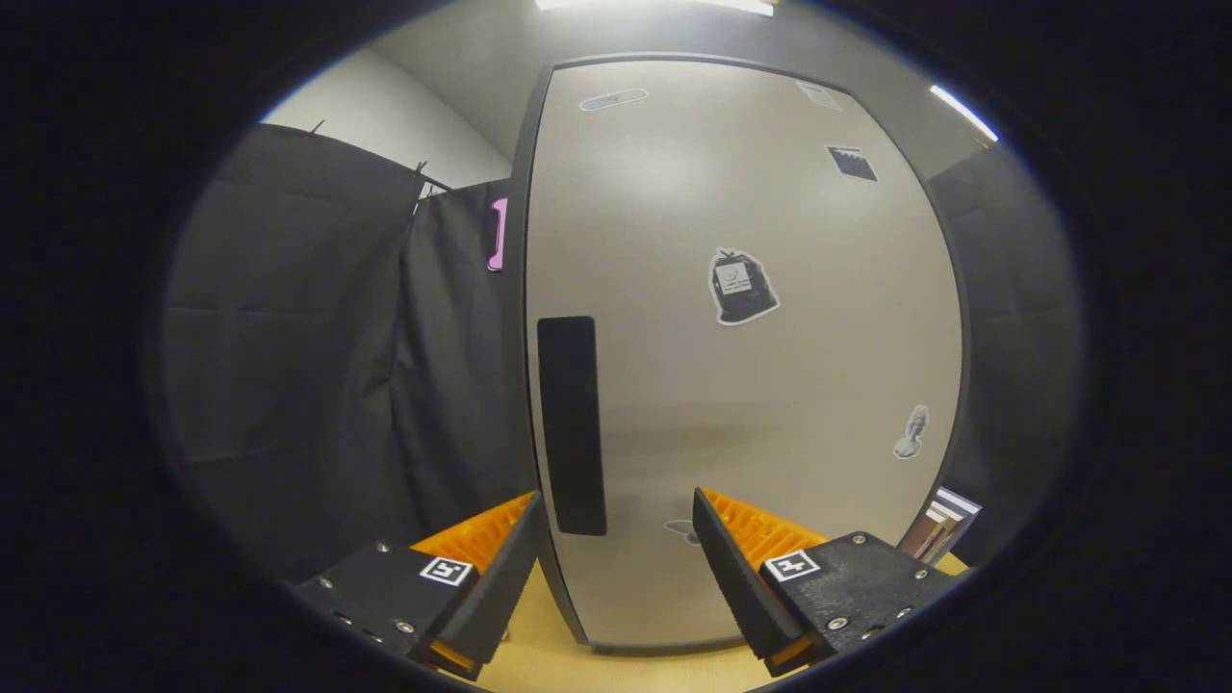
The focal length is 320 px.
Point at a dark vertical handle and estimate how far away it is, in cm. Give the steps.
Pixel: (562, 376)
Edges: (543, 428), (599, 425)
Apparent span = √((599 − 543)² + (428 − 425)²) = 56 px
True span ≈ 3.4 cm
Distance from the camera = focal length × true span ÷ apparent span = 320 × 3.4 ÷ 56 = 19.4 cm
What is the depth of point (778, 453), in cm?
17.4
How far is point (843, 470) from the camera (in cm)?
16.9
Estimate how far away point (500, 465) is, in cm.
80.4
